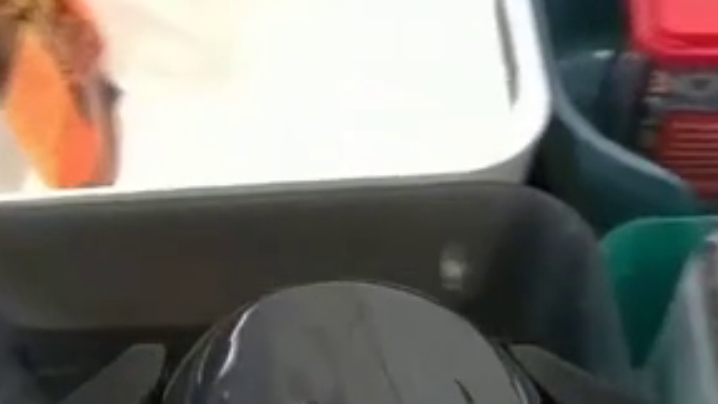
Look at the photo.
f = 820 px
From where the picture was taken, the point at (279, 219) is about 21.5 cm away.
Comparing how far the point at (322, 41) and the point at (518, 89) are from the camera, the farther is the point at (322, 41).
Looking at the point at (169, 13) and the point at (458, 327), the one further back is the point at (169, 13).
